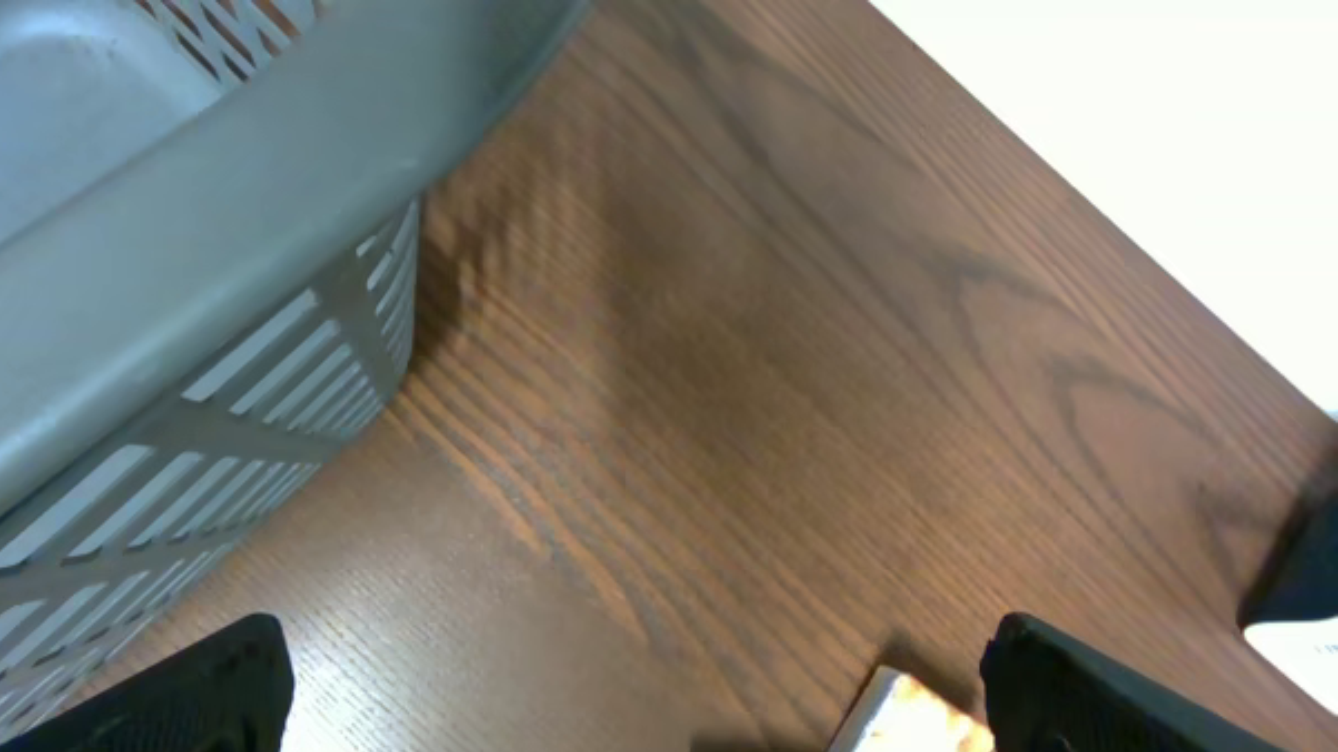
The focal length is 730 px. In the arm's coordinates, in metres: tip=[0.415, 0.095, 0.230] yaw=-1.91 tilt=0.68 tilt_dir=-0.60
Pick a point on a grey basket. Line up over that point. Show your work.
Grey basket: pixel (163, 310)
Spot straight below the gripper: (518, 578)
Gap right in the image ≈ -0.054 m
Gap up in the image ≈ 0.039 m
Image right, in the arm's axes = (cos(yaw), sin(yaw)) = (cos(-1.91), sin(-1.91)) = (-0.333, -0.943)
Image up, in the arm's axes = (-sin(yaw), cos(yaw)) = (0.943, -0.333)
Move = gap right × image right + gap up × image up = -0.054 × (-0.333, -0.943) + 0.039 × (0.943, -0.333) = (0.055, 0.038) m
New position = tip + move = (0.415, 0.095) + (0.055, 0.038) = (0.470, 0.133) m
Distance to move = √(0.055² + 0.038²) = 0.067 m
Lined up before moving (within 0.02 m)? 0.067 ≥ 0.02, so no
